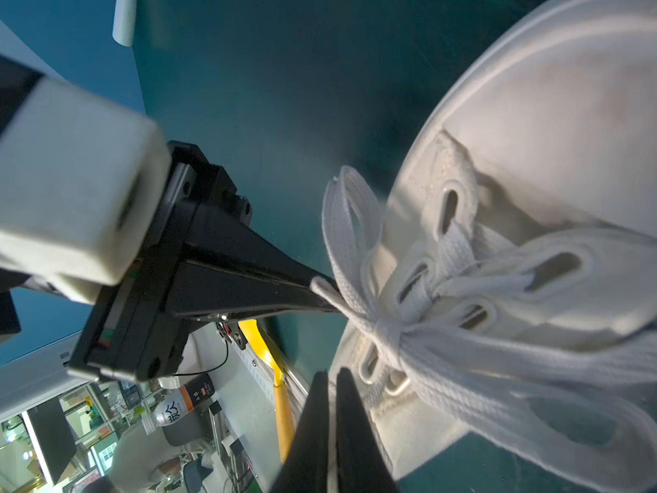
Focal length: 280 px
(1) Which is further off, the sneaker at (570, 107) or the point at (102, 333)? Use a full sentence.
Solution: Of the sneaker at (570, 107) and the point at (102, 333), the more remote from the camera is the point at (102, 333).
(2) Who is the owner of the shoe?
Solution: The photo does not reveal the owner.
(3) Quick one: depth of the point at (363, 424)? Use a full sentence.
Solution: The distance between the lens and the point at (363, 424) is 6.6 centimetres.
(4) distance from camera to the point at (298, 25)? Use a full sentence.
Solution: The distance between the camera and the point at (298, 25) comes out to 18.1 centimetres.
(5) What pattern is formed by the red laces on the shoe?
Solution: The laces are white, not red.
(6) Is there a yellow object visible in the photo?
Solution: Yes, there is.
